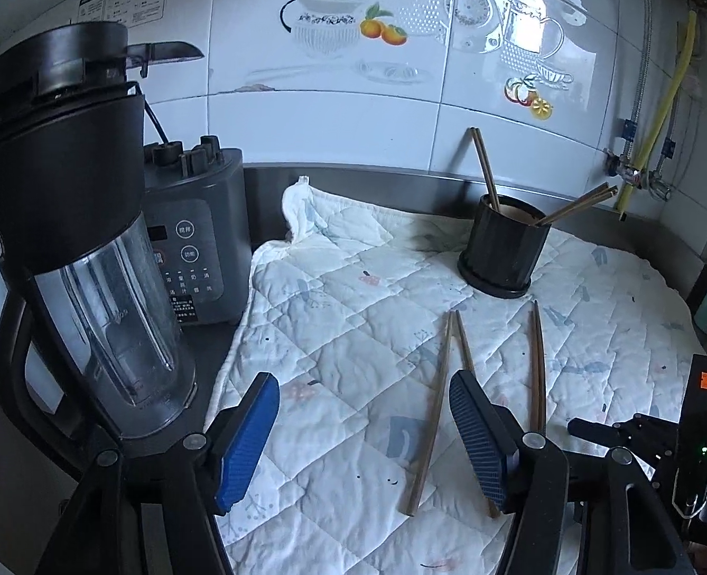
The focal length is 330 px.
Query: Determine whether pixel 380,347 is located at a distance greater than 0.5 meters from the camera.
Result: no
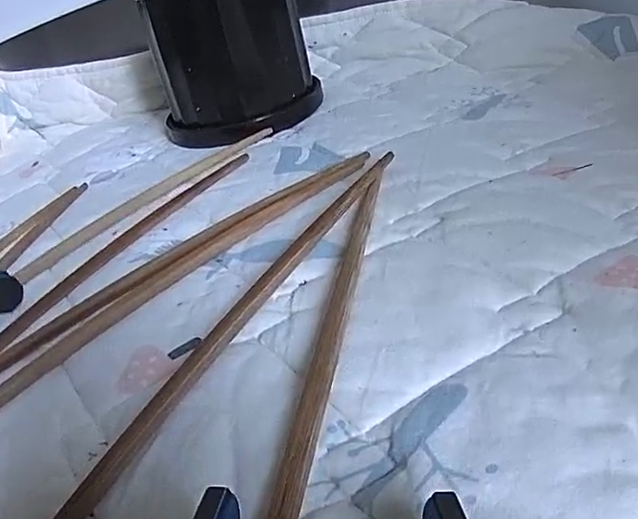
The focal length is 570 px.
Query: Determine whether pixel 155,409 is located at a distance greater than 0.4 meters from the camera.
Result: no
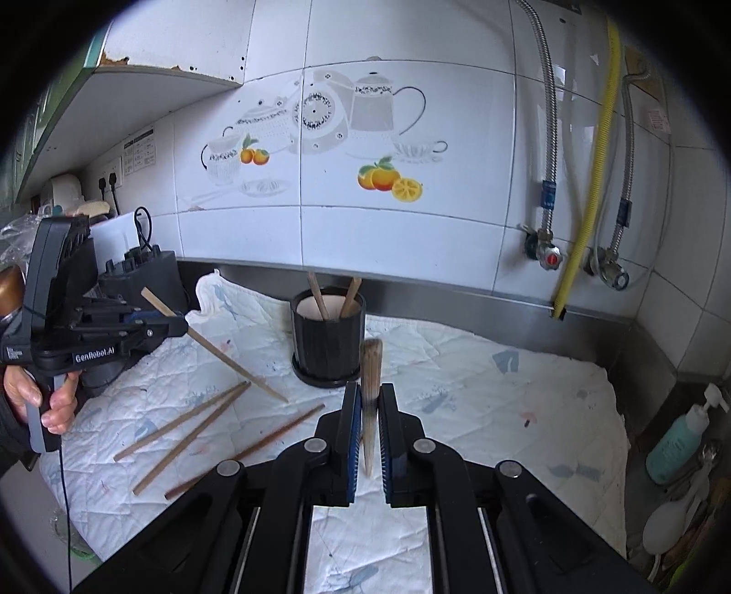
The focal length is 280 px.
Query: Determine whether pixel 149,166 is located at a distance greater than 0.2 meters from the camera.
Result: yes
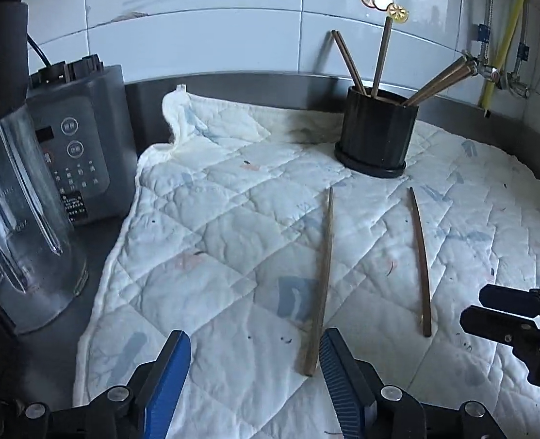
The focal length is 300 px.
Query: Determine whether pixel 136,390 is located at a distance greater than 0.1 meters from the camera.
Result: no
